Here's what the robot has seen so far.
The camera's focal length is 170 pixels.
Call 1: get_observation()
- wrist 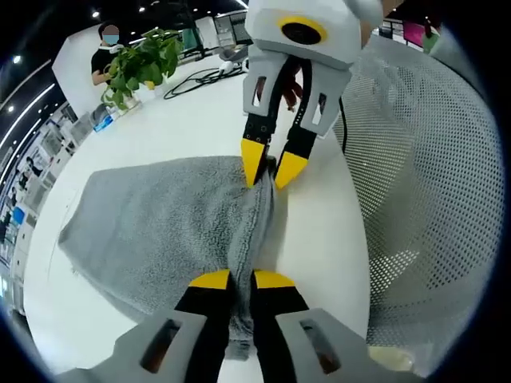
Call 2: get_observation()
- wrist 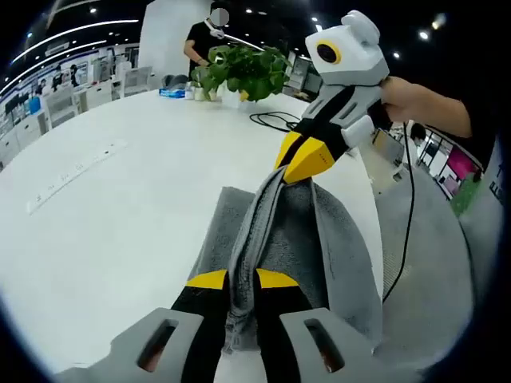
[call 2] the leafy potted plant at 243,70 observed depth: 48 cm
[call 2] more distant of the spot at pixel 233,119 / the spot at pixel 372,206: the spot at pixel 233,119
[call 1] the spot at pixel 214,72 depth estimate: 53 cm
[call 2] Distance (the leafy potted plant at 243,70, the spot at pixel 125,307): 67 cm
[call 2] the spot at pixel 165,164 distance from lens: 28 cm
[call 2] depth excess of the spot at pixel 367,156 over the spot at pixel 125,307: 331 cm
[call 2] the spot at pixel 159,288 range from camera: 13 cm
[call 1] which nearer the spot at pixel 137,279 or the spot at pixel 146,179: the spot at pixel 137,279
